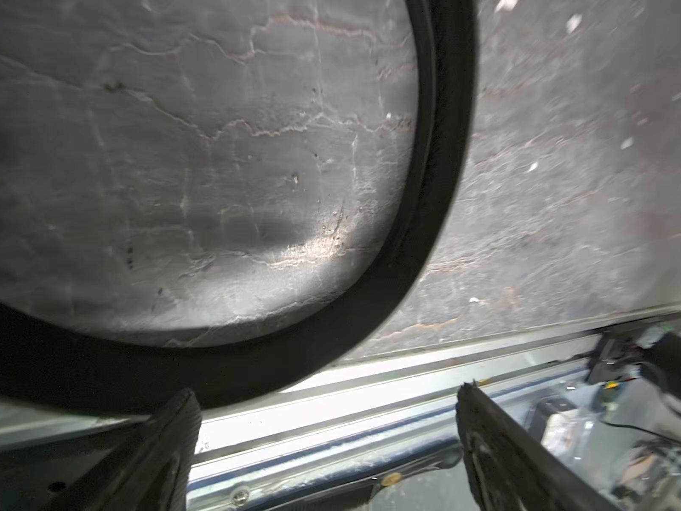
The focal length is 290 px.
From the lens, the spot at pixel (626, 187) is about 0.241 meters away.
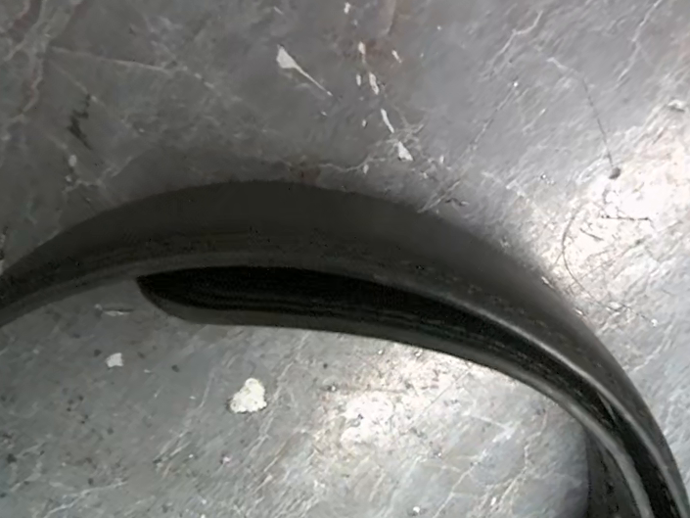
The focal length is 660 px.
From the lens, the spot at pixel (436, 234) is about 0.127 meters away.
